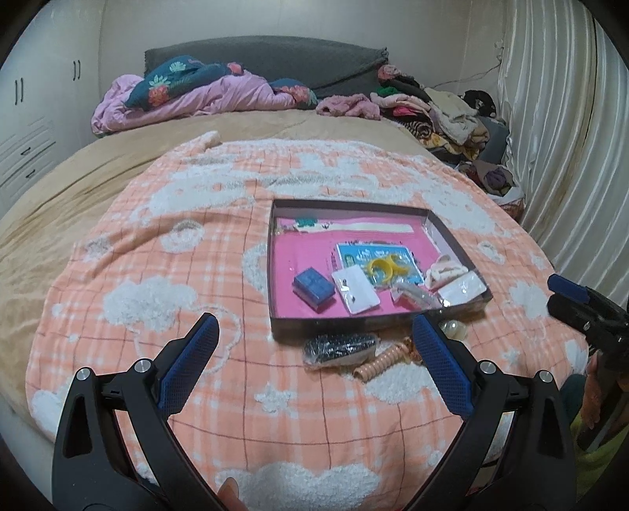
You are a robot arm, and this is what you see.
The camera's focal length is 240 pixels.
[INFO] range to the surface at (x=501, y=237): 0.465 meters
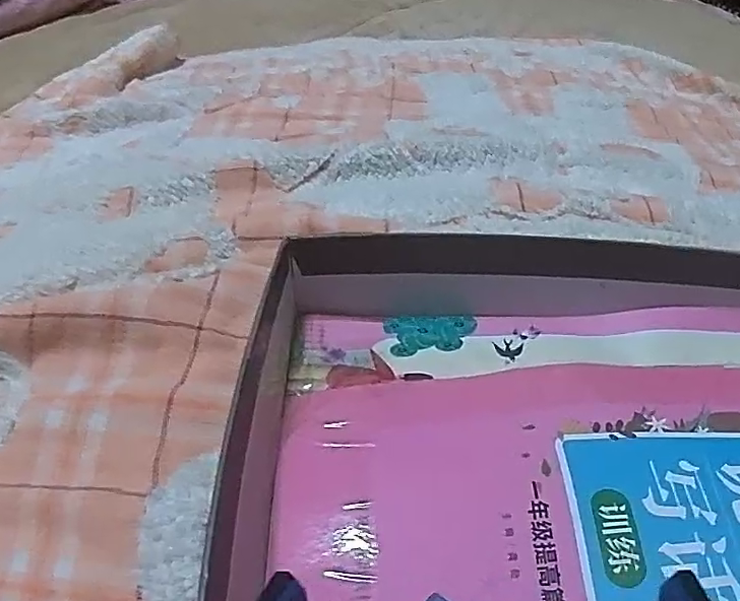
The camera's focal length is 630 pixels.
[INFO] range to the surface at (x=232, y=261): 0.291 meters
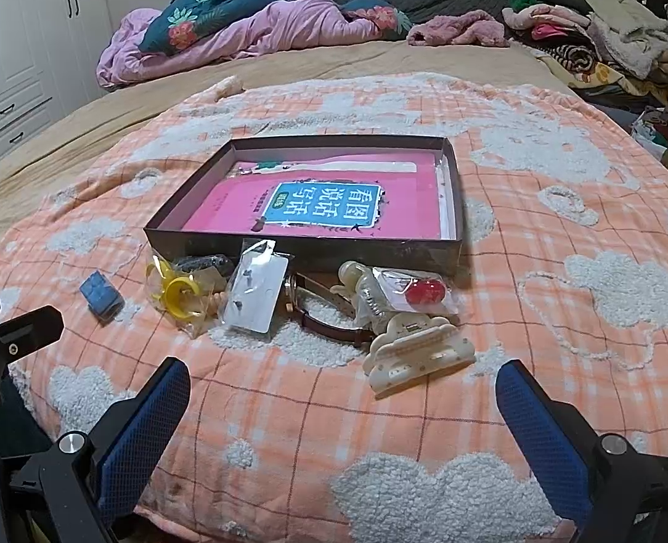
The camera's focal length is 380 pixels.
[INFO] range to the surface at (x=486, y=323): 0.272 meters
